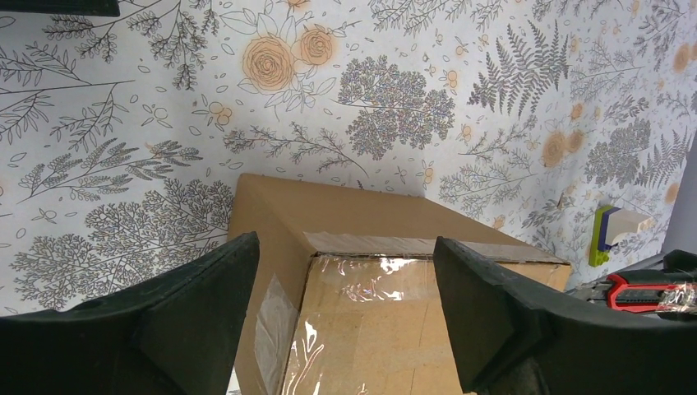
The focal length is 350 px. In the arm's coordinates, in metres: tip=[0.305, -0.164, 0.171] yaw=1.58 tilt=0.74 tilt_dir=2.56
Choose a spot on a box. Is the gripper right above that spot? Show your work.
Box: at (313, 220)
Going straight down, the gripper lands at: (323, 228)
Offset right in the picture: about 0.004 m
Offset up in the picture: about -0.004 m
Picture right, in the arm's axes = (cos(yaw), sin(yaw)) = (cos(1.58), sin(1.58)) = (-0.009, 1.000)
Picture up, in the arm's axes = (-sin(yaw), cos(yaw)) = (-1.000, -0.009)
Move = offset right * picture right + offset up * picture up = 0.004 * (-0.009, 1.000) + (-0.004) * (-1.000, -0.009) = (0.004, 0.004) m
Target = tip + move = (0.305, -0.164) + (0.004, 0.004) = (0.309, -0.160) m
Length of the move = sqrt(0.004^2 + 0.004^2) = 0.006 m
Lined up (within 0.02 m)? 0.006 < 0.02, so yes
